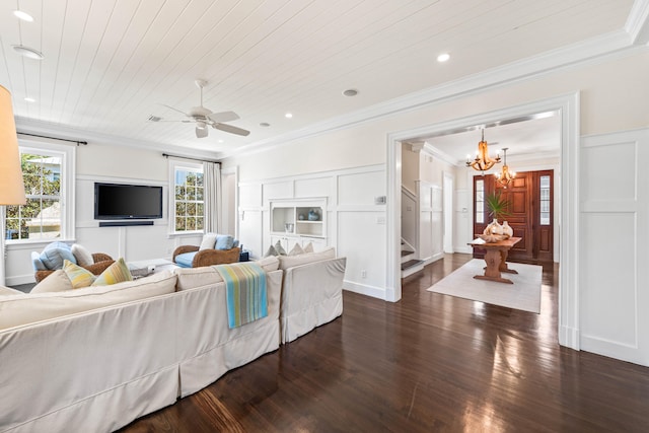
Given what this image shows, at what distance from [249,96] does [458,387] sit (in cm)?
403

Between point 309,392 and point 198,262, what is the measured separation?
267cm

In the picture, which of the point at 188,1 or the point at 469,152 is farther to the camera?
the point at 469,152

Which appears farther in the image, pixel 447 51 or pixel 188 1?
pixel 447 51

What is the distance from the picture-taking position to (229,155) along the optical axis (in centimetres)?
722

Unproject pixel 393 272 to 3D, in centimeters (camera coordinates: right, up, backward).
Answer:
(104, -84, -409)

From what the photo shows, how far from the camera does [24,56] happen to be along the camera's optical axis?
110 inches

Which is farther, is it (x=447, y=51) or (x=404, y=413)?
(x=447, y=51)

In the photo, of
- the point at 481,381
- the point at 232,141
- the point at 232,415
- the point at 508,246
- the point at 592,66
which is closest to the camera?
the point at 232,415

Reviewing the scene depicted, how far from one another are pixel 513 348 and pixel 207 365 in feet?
9.47

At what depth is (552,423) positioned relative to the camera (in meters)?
1.78

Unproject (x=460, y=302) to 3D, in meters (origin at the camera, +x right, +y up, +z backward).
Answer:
(2.02, -1.28, -4.03)

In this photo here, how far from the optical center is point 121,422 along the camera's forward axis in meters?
1.72

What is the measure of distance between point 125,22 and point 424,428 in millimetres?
3846

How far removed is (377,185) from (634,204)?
2.70m

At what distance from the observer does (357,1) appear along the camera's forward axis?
208cm

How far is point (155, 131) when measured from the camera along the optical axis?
540cm

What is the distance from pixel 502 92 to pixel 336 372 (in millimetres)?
3473

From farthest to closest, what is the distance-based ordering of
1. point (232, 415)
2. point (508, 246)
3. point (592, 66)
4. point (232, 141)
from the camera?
point (232, 141) → point (508, 246) → point (592, 66) → point (232, 415)

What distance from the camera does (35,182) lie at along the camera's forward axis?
510 centimetres

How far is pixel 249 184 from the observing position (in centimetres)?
668

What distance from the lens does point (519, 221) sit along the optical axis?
762 centimetres

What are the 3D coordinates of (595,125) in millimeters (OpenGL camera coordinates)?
(2610, 878, -2619)
